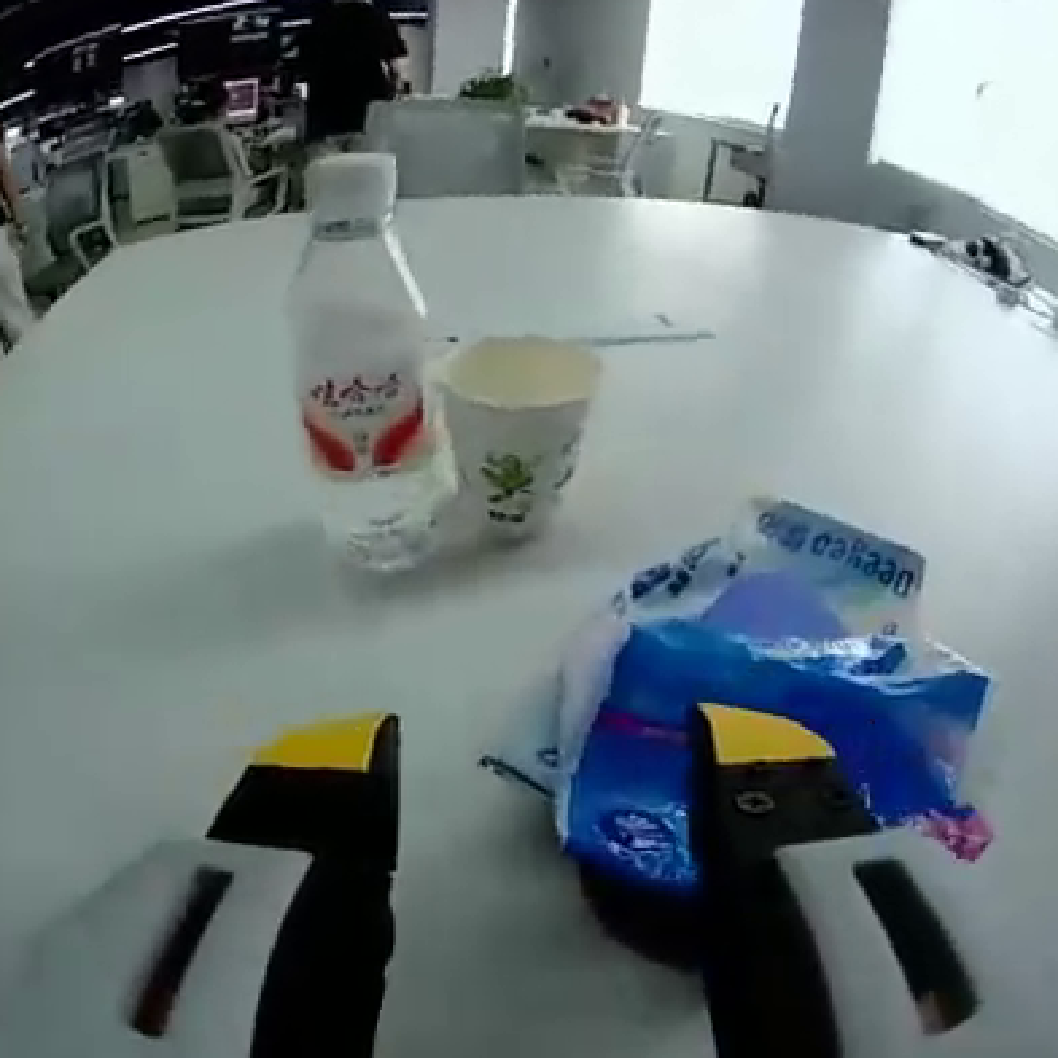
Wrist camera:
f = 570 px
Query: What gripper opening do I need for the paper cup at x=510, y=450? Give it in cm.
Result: ~6 cm
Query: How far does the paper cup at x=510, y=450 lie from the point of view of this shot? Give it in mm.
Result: ~239 mm
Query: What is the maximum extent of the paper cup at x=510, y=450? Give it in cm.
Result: ~10 cm
